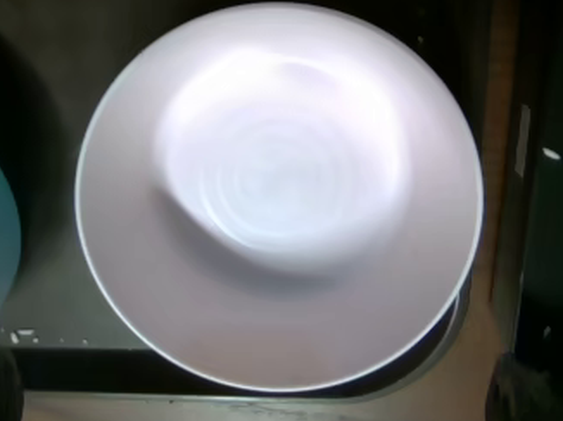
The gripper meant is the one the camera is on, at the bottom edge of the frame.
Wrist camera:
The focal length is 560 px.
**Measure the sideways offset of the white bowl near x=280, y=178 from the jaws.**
Maybe 0.01 m to the right.

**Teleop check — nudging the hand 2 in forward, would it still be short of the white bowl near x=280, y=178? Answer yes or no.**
Yes

